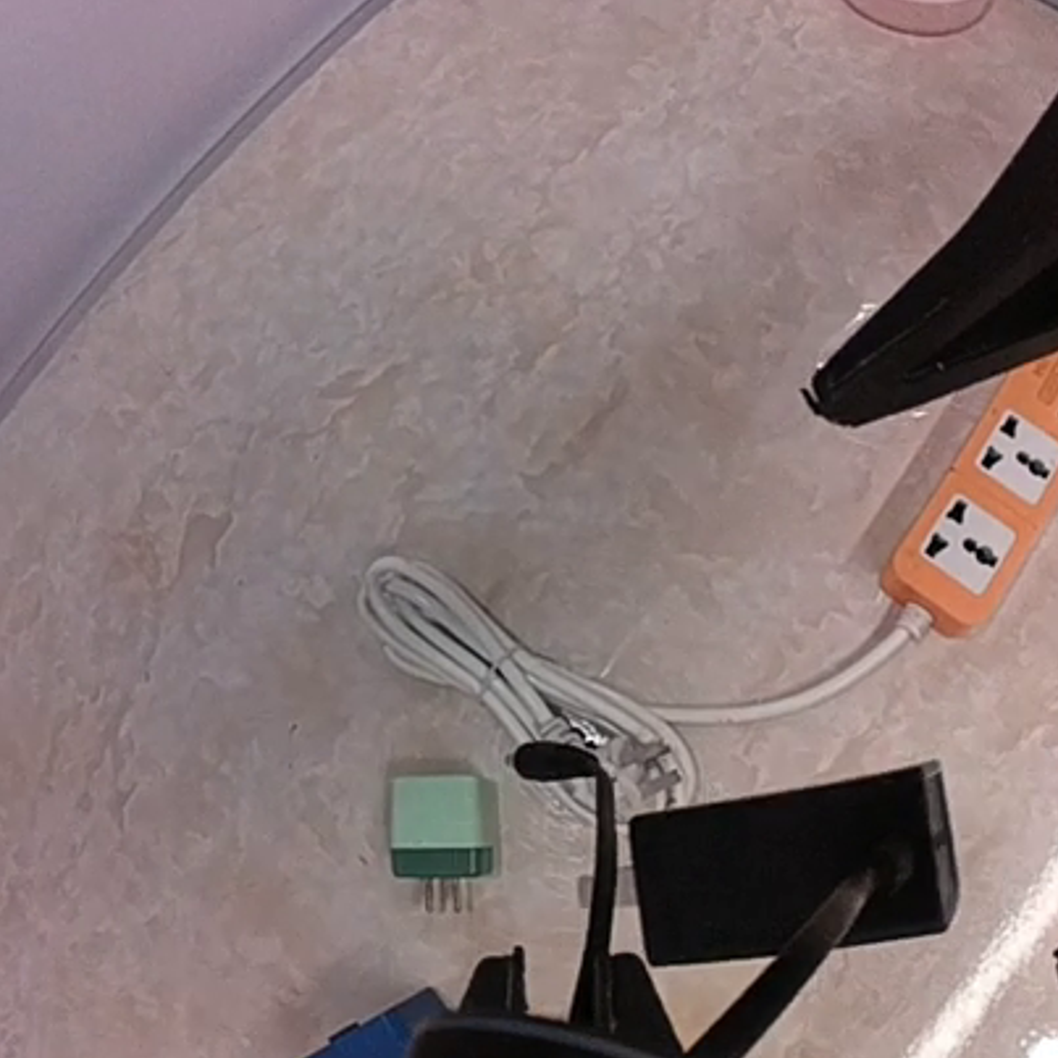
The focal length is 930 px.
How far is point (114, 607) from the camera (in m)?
0.474
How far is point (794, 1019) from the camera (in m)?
0.351
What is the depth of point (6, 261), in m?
0.506
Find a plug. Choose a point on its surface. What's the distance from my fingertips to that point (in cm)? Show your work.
Where the fingertips would meet: pixel (555, 990), depth ≈ 9.4 cm
Plug: pixel (444, 833), depth ≈ 37.9 cm
Ahead = object depth - fingertip depth = 37.9 - 9.4 = 28.5 cm
Right of the fingertips ≈ -4.3 cm
Down from the fingertips ≈ 7.7 cm
Total distance = √(ahead² + right² + down²) = √(28.5² + (-4.3)² + 7.7²) = 29.8 cm
